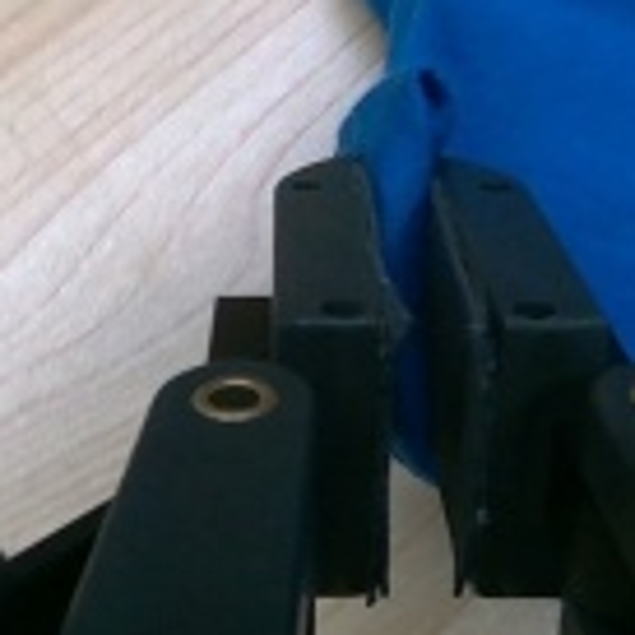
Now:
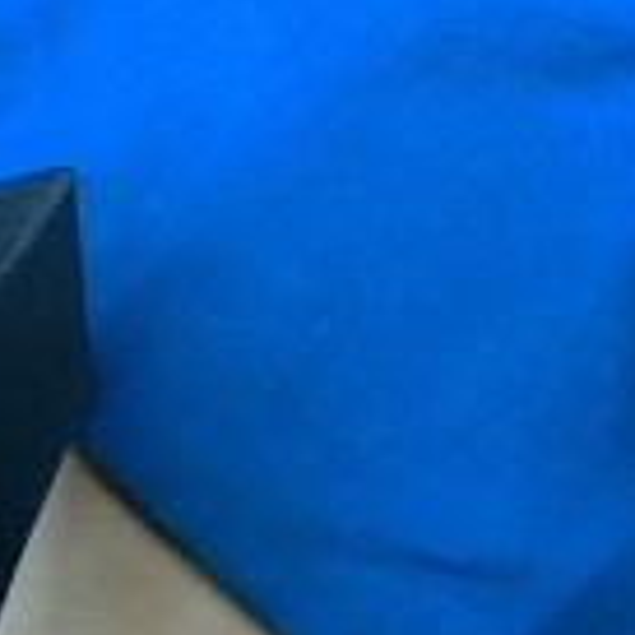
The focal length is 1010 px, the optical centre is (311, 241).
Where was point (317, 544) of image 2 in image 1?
out of view
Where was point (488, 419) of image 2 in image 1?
out of view
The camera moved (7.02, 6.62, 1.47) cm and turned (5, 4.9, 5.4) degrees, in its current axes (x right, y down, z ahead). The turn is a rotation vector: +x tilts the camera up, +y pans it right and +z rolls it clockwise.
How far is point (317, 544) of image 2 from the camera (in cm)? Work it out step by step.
Match in image 1: out of view, so can't triangulate
Depth by eye ≈ 10.1 cm
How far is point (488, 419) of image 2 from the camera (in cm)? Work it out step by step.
Match in image 1: out of view, so can't triangulate
Depth by eye ≈ 10.4 cm
